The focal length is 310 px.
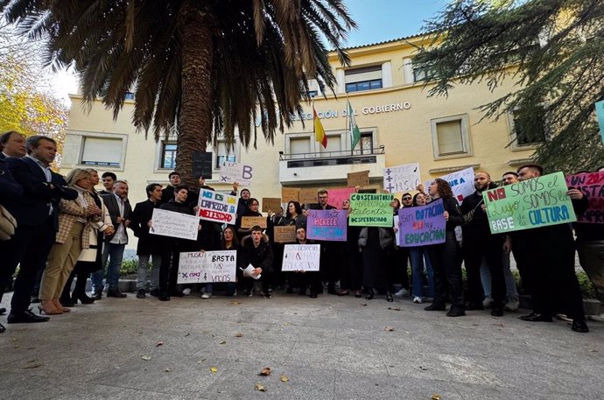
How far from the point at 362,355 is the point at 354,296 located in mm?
3377

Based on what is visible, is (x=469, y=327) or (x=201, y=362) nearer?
(x=201, y=362)

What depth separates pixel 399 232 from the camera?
18.5ft

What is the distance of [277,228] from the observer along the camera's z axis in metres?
6.34

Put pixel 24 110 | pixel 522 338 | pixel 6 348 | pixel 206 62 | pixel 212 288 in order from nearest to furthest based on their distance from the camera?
1. pixel 6 348
2. pixel 522 338
3. pixel 212 288
4. pixel 206 62
5. pixel 24 110

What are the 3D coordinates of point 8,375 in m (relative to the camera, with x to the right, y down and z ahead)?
(-1.93, 1.16, 2.03)

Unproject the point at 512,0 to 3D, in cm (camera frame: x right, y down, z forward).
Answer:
(504, -478, 739)

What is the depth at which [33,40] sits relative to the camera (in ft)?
24.8

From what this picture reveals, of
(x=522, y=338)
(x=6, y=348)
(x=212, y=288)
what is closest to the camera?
(x=6, y=348)

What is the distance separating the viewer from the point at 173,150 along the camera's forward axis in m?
18.5

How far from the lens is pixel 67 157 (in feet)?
57.2

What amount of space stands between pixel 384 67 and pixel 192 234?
16488 mm

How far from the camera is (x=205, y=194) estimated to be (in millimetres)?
5887

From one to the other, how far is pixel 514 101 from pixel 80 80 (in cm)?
1150

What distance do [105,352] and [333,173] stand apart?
46.7 ft

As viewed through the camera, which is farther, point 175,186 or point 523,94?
point 523,94

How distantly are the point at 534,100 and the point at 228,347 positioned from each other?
834 centimetres

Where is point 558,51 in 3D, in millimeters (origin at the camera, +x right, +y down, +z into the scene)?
(6218, -3614, 7492)

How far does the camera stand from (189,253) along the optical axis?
18.2ft

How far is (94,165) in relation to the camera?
17641 millimetres

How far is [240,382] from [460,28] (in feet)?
30.4

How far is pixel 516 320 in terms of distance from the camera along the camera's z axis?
407 cm

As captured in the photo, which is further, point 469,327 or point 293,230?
point 293,230
